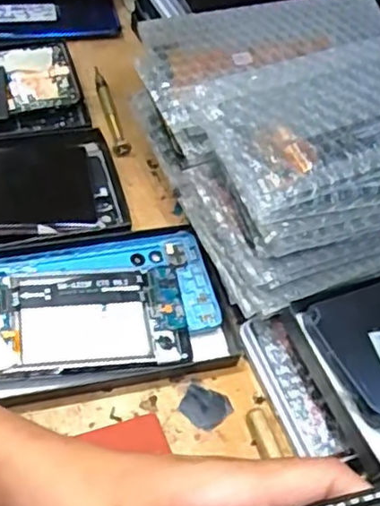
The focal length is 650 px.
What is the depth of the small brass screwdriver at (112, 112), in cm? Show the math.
Edges: (95, 68), (127, 156)
Actual span parallel to the image plane ≈ 7.5 cm
Span in pixels = √((127 - 95)² + (156 - 68)²) = 94 px
Depth = focal length · actual span / span in pixels = 650 · 7.5 / 94 = 51.9 cm
